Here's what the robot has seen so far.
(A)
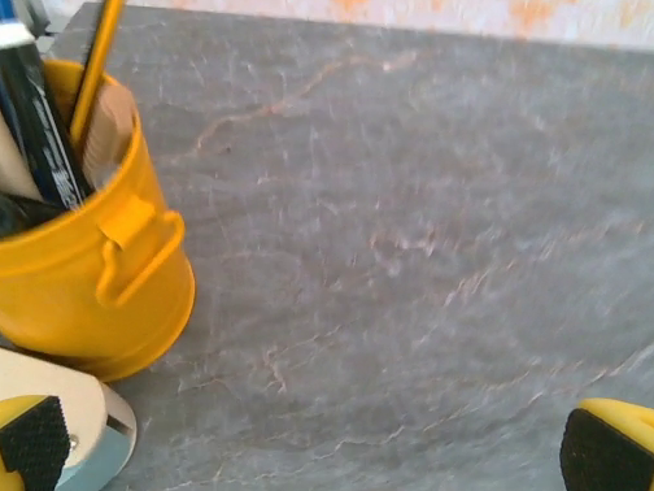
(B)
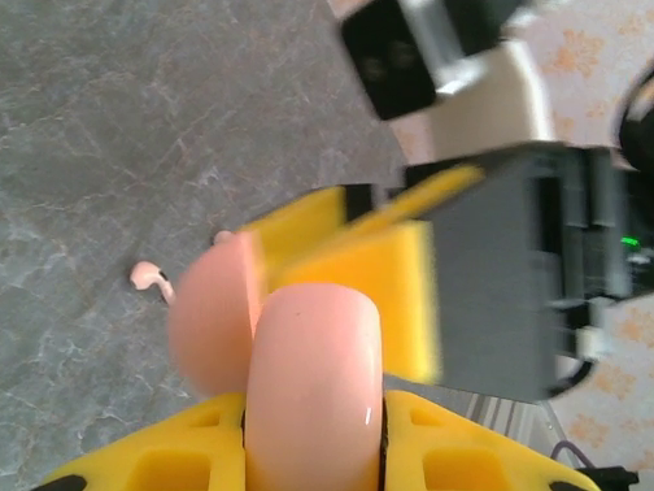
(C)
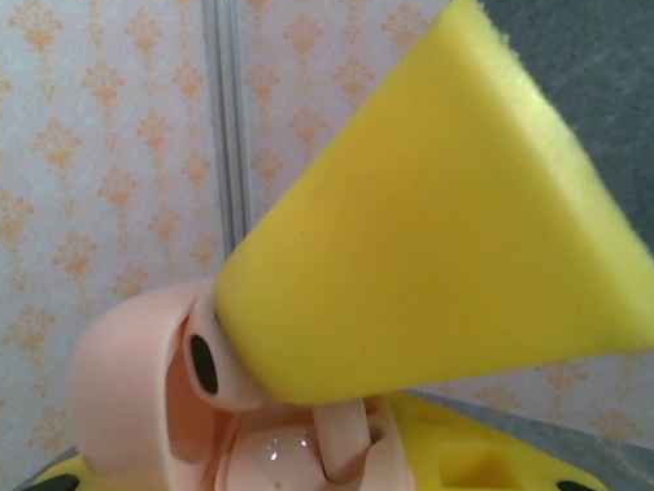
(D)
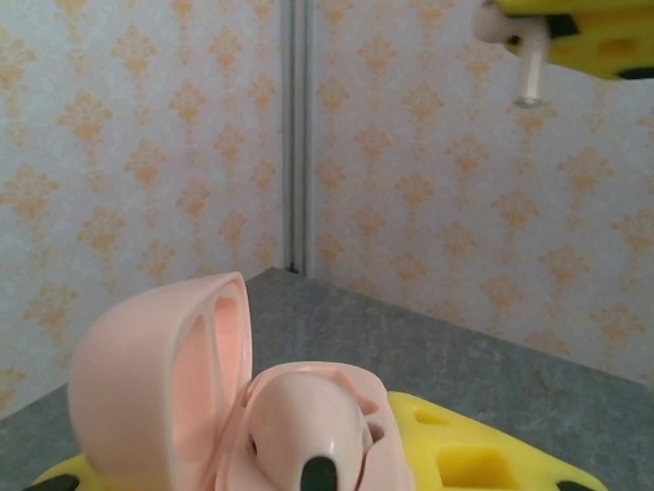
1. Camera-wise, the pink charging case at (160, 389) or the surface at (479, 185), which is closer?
the pink charging case at (160, 389)
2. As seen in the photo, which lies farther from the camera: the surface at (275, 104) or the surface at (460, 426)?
the surface at (275, 104)
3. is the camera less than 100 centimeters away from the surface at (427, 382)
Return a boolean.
true
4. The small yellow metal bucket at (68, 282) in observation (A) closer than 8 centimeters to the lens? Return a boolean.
false
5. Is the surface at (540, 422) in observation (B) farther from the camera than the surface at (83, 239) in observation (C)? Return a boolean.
true
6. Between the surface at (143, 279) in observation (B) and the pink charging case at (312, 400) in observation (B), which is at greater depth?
the surface at (143, 279) in observation (B)
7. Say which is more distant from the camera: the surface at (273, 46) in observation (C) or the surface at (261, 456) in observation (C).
the surface at (273, 46) in observation (C)
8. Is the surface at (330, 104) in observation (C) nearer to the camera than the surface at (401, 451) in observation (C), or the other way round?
the surface at (401, 451) in observation (C)
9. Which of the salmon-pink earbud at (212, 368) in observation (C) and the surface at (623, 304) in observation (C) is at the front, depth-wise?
the surface at (623, 304) in observation (C)
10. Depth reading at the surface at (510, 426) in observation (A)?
24 centimeters
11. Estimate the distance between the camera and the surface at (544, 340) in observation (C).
4 centimeters
